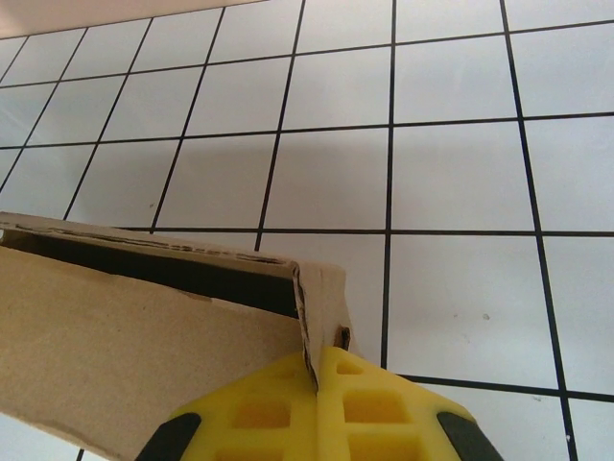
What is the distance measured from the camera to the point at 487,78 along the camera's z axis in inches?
12.61

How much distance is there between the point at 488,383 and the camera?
0.222 meters

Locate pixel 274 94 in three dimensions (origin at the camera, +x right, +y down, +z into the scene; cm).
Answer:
(-3.1, -13.6, 36.7)

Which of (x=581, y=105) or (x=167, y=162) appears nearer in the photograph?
(x=581, y=105)

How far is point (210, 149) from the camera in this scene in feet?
1.161

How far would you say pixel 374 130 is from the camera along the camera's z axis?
12.68 inches

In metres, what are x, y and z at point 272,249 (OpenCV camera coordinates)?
(-0.026, 0.011, 0.293)

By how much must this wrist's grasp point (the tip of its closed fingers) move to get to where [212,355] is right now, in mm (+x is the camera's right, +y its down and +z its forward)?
(-28, -1, 11)

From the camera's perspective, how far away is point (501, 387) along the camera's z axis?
21.9cm

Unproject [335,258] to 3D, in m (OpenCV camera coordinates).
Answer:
(0.021, 0.018, 0.278)

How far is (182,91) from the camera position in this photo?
0.400m

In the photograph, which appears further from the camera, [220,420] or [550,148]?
[550,148]

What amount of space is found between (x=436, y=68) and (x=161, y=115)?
0.894 feet

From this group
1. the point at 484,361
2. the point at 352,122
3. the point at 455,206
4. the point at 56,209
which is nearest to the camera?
the point at 484,361

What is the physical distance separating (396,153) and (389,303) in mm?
125

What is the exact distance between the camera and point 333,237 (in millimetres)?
286

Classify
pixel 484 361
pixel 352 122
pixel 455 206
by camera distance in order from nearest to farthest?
pixel 484 361 < pixel 455 206 < pixel 352 122

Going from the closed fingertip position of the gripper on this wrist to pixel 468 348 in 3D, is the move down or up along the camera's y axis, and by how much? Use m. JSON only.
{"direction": "down", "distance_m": 0.036}

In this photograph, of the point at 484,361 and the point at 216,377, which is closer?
the point at 216,377

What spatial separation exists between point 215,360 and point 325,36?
0.373 m

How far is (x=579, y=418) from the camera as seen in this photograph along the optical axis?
0.205 m

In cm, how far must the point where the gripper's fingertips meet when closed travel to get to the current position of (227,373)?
2.5

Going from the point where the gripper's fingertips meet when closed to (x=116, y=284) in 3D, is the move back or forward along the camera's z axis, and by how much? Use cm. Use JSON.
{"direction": "forward", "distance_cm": 2.6}

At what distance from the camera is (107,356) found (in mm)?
115

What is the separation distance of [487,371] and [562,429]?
0.147 feet

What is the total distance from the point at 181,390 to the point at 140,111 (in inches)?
14.61
